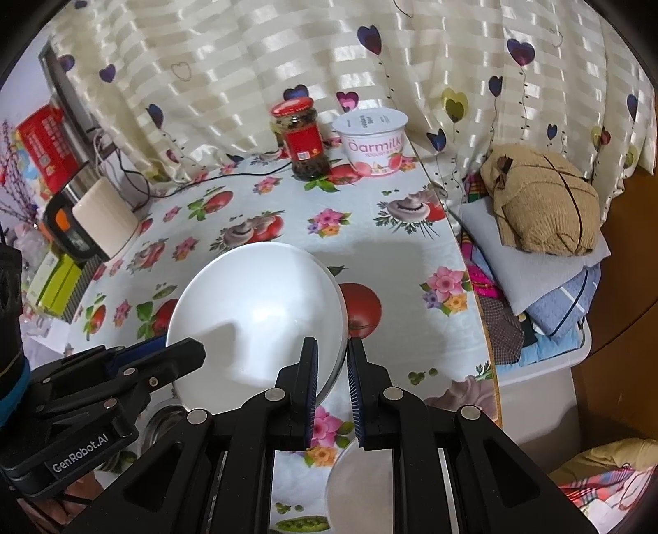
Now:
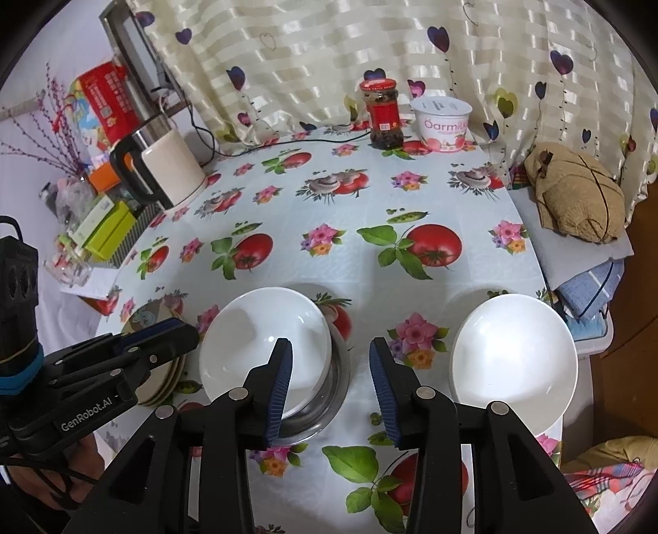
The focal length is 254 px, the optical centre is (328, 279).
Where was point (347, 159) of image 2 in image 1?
[266, 197]
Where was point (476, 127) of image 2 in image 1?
[420, 138]
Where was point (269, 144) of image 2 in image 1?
[199, 181]
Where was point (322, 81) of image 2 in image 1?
[243, 107]
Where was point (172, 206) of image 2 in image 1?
[109, 258]
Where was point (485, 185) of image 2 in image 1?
[422, 216]
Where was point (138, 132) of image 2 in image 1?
[68, 185]
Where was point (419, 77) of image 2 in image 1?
[350, 87]
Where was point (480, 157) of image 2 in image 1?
[419, 177]
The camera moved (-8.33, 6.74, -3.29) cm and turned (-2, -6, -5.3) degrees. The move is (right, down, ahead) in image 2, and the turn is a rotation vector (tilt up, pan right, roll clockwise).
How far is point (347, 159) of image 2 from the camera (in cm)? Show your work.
Same point in image 1: (266, 197)
Lens distortion: too large to triangulate
Depth by eye ≈ 43.6 cm
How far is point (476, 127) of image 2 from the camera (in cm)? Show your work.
Same point in image 1: (420, 138)
Lens distortion: too large to triangulate
Depth by eye ≈ 40.1 cm
